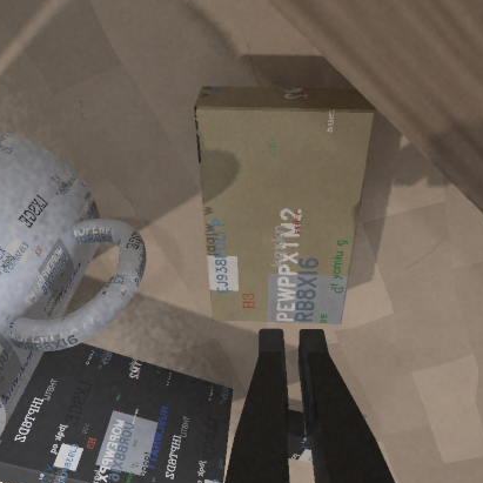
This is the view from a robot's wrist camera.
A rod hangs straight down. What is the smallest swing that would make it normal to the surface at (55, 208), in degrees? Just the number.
90
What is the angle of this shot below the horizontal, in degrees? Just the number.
54
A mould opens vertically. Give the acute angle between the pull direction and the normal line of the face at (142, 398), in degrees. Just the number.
90
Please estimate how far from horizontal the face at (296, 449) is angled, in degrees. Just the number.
0
